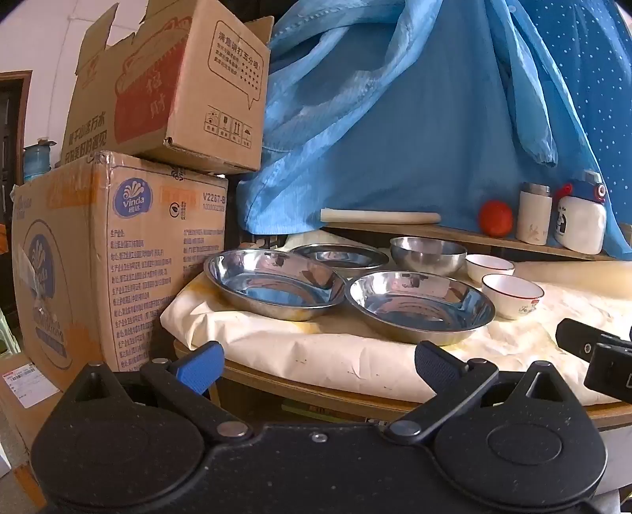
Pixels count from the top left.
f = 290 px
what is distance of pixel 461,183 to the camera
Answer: 519 millimeters.
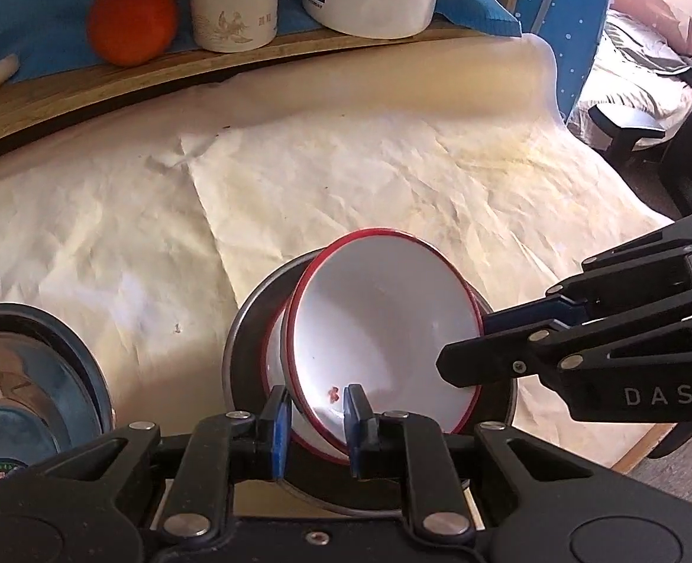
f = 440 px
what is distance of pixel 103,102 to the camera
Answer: 299 millimeters.
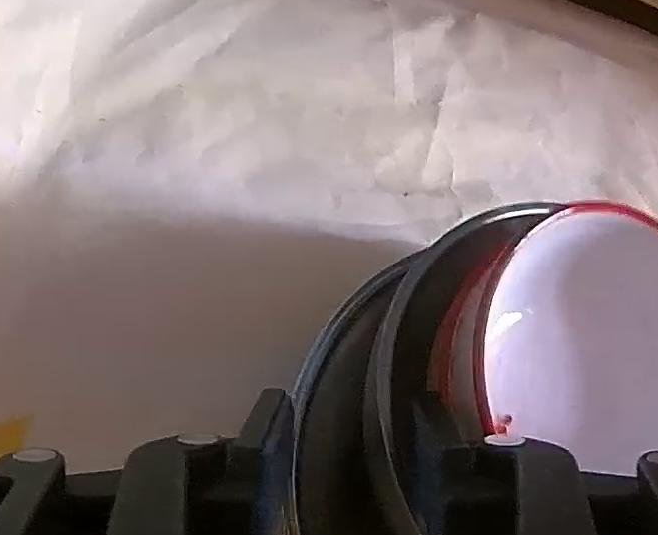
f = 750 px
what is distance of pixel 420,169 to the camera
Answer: 280 millimeters.
